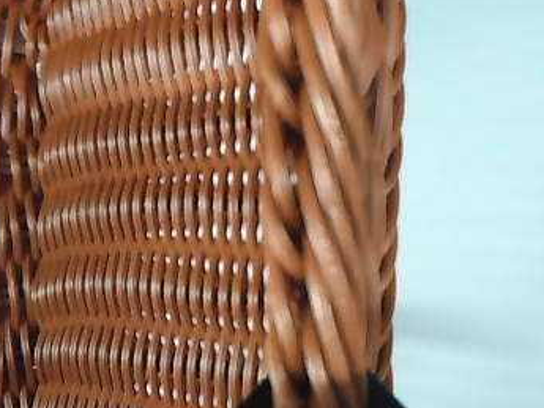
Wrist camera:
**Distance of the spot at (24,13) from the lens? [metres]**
0.262

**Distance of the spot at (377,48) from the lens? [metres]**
0.107

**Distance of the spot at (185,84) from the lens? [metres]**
0.217

